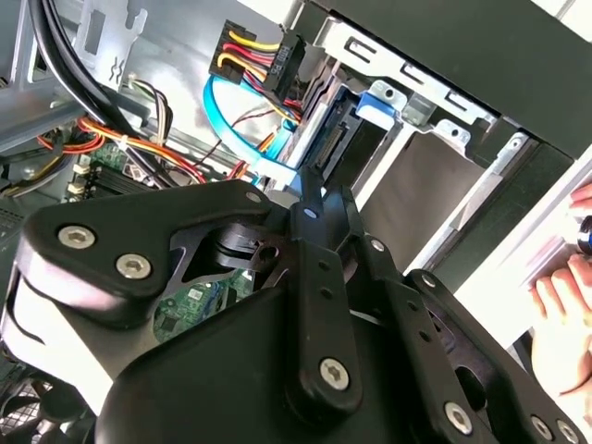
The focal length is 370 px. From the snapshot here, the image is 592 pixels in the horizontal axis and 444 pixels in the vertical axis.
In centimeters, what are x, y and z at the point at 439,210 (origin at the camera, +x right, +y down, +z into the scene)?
(8.6, -0.6, 21.6)

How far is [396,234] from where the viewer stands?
26.6 centimetres

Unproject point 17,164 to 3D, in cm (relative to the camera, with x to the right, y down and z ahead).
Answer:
(-25.1, -5.1, 32.7)

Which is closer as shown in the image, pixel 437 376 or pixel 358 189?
pixel 437 376

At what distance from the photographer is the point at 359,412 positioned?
0.223 feet

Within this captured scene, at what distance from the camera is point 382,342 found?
0.289ft

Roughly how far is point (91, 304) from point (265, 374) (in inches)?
1.37

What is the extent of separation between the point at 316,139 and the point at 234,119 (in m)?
0.161

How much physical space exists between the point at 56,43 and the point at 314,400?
0.202 meters

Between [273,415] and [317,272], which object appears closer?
[273,415]

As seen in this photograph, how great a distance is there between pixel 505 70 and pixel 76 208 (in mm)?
150

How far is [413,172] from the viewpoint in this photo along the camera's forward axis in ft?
0.912

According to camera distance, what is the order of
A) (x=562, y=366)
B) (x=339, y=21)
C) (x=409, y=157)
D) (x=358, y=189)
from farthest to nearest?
(x=562, y=366) > (x=409, y=157) > (x=358, y=189) > (x=339, y=21)

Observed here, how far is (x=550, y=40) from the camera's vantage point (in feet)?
0.435

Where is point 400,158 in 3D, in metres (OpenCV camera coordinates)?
(0.091, -0.053, 0.313)

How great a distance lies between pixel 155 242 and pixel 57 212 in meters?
0.020

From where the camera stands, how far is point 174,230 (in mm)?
87

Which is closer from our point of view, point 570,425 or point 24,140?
point 570,425

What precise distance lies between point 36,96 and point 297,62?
0.179m

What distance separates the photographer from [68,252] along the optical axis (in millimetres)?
68

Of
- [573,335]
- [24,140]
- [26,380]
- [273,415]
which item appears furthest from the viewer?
[573,335]

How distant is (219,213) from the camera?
100 mm

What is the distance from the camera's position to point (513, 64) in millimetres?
136
